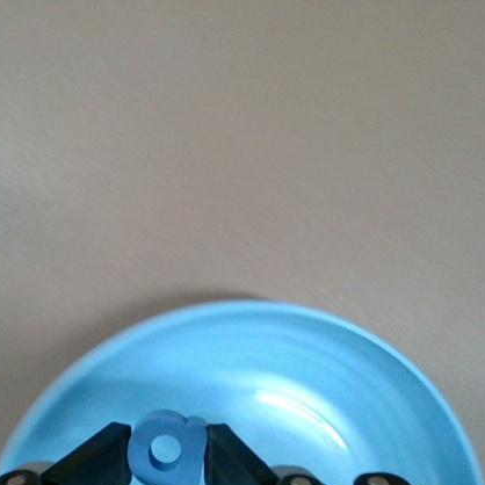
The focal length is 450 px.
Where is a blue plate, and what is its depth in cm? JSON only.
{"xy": [318, 395], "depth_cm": 18.8}
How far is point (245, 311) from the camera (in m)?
0.166
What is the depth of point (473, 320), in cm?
20.6
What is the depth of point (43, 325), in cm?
18.4
